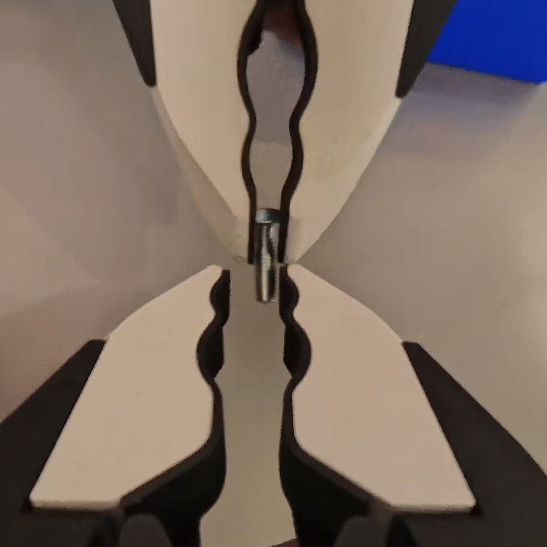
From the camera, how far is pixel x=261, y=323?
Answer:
~9.4 inches
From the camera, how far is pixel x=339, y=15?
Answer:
~4.2 inches
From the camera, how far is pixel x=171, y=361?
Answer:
~3.4 inches
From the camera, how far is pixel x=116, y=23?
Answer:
~10.6 inches
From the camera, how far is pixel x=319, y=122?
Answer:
~4.5 inches
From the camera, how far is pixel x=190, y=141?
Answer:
~4.5 inches
